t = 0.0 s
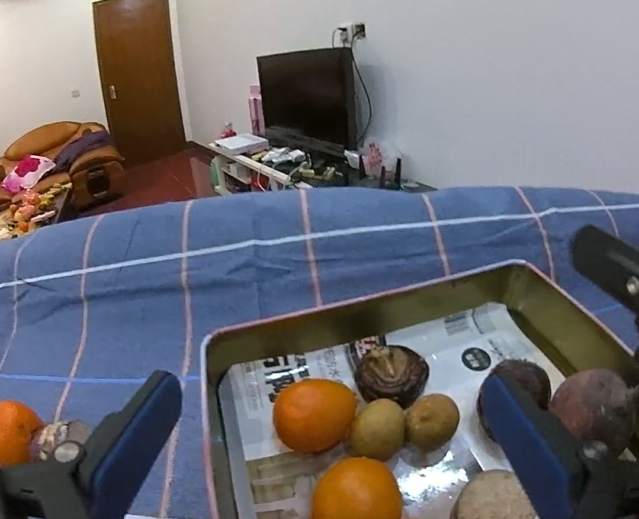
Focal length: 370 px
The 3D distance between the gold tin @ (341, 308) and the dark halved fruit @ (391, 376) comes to 0.04 m.
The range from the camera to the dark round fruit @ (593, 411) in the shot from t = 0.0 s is 0.11 m.
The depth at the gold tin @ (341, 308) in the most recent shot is 0.19 m.
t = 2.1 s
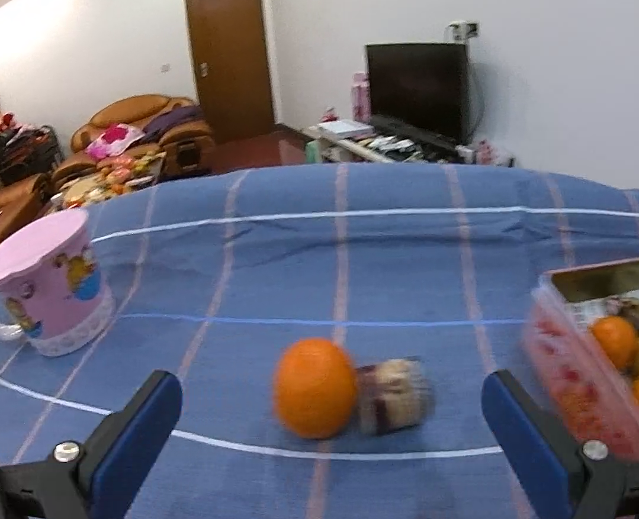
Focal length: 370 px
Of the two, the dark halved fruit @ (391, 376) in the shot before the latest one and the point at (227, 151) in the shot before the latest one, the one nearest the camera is the dark halved fruit @ (391, 376) in the shot before the latest one.
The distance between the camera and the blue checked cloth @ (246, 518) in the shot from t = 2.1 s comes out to 0.13 m.
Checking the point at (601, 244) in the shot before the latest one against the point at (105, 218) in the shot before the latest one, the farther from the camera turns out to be the point at (105, 218) in the shot before the latest one.
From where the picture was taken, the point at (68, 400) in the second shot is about 0.18 m away.
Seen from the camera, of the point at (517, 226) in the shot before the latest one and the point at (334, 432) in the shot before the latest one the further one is the point at (517, 226) in the shot before the latest one.
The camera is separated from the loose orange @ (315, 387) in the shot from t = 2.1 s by 0.15 m.
